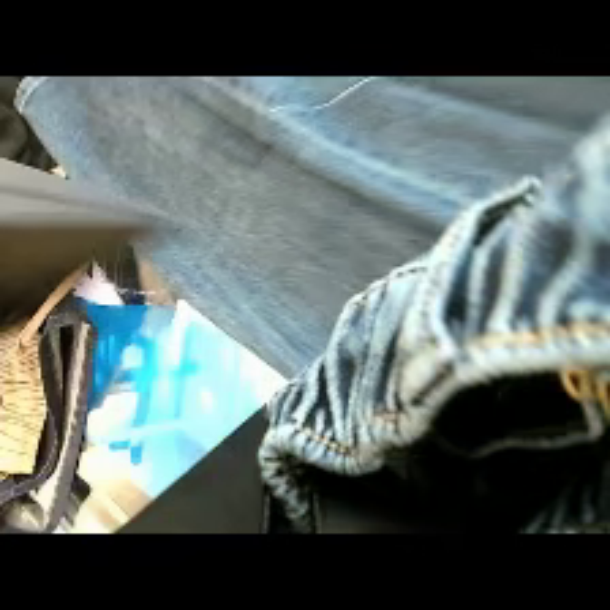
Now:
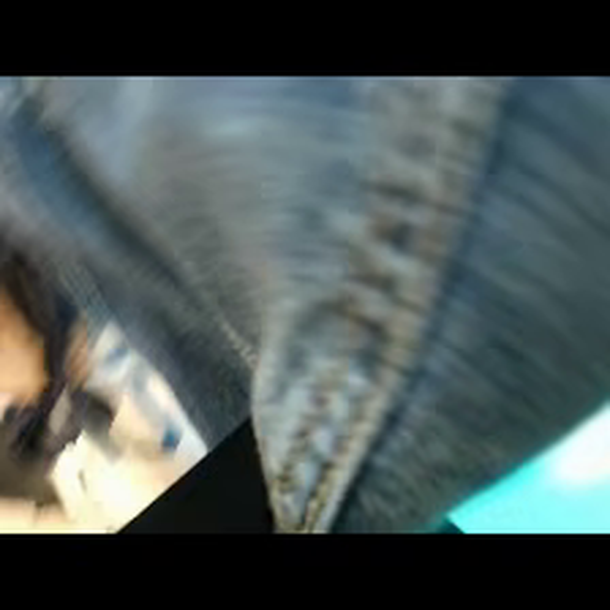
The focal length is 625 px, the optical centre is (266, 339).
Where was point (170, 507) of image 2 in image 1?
on the gripper
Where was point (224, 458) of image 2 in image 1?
on the gripper
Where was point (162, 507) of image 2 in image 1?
on the gripper
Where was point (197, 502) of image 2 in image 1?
on the gripper
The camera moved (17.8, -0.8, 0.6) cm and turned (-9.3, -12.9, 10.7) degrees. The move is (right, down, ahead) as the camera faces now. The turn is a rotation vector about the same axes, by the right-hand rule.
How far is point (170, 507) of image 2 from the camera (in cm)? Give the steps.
In image 1: it moves with the camera, so can't triangulate
Depth ≈ 10.9 cm
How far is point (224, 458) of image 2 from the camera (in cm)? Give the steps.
In image 1: it moves with the camera, so can't triangulate
Depth ≈ 12.8 cm
